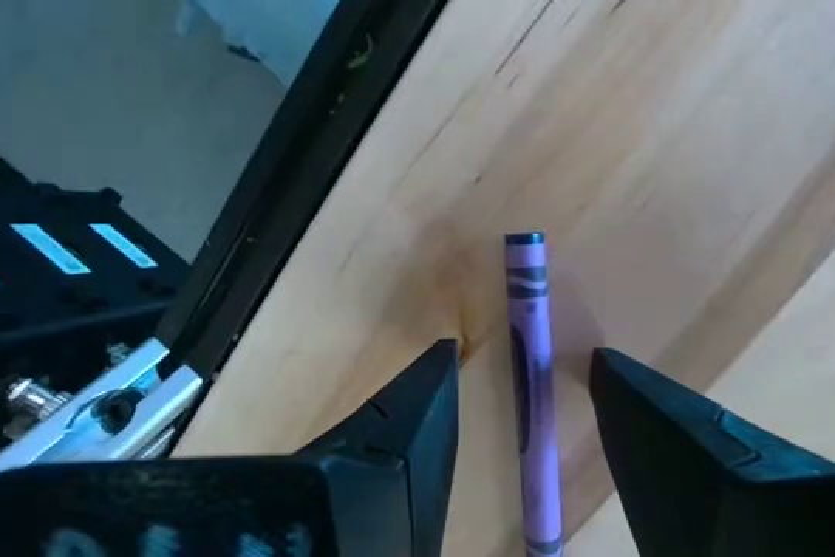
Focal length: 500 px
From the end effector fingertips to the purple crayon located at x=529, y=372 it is 0.004 m.
